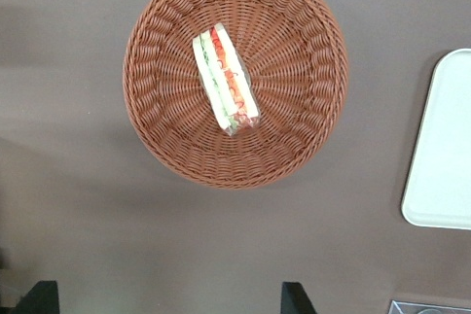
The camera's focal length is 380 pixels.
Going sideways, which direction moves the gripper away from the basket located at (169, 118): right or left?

Right

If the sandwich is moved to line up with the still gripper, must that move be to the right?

No

